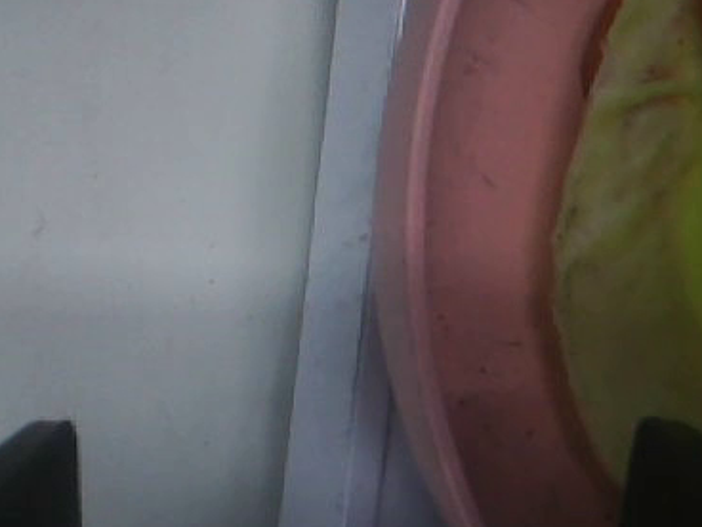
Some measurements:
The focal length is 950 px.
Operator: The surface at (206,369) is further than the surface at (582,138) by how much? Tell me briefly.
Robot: About 0.051 m.
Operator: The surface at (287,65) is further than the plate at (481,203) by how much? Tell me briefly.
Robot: About 0.052 m.
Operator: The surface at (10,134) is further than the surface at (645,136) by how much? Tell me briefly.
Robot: About 0.027 m.
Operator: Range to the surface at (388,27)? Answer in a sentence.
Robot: It's roughly 0.178 m from the lens.
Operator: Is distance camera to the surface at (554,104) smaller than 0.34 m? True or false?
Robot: true
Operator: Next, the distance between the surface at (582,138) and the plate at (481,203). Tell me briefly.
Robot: About 0.022 m apart.
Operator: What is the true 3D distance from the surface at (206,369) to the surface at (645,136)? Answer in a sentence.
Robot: It comes to 0.111 m.
